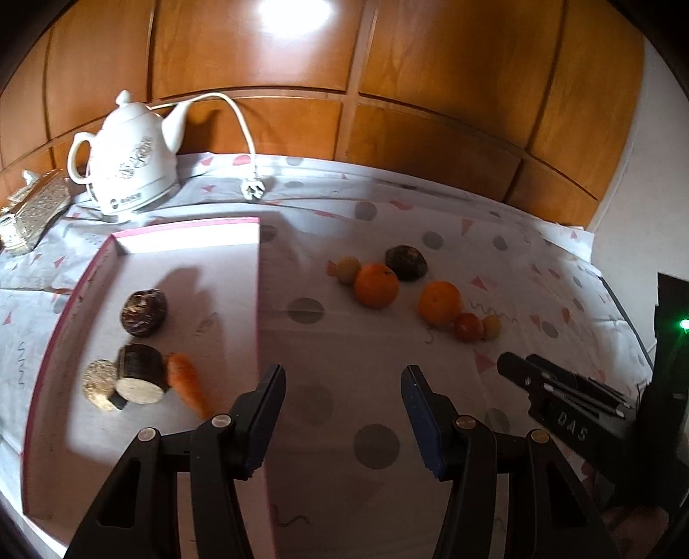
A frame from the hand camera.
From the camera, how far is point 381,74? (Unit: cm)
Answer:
31.8 centimeters
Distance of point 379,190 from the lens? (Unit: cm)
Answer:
40.9 centimeters
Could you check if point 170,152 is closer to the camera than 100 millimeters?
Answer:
no
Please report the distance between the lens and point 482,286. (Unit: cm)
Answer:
29.9 centimeters
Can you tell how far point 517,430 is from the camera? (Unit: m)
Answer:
0.166 meters
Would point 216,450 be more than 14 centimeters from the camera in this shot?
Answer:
no
